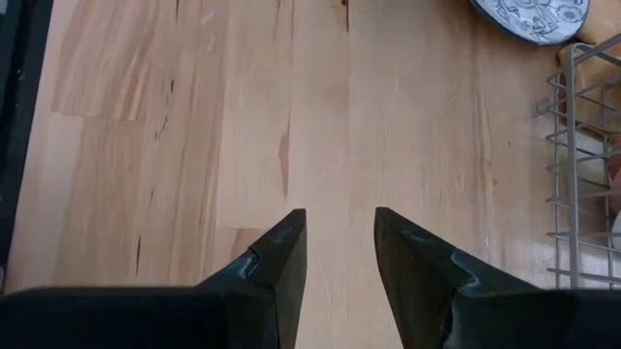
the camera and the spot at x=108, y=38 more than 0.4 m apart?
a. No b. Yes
a.
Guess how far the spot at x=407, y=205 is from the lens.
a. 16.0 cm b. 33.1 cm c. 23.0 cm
c.
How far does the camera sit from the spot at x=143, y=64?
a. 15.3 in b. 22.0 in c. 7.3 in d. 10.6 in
c.
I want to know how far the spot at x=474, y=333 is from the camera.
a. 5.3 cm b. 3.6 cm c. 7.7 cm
a.
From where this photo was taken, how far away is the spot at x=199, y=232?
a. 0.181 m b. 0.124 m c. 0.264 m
a.
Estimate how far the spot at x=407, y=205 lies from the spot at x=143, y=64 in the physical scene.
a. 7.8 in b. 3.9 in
a.
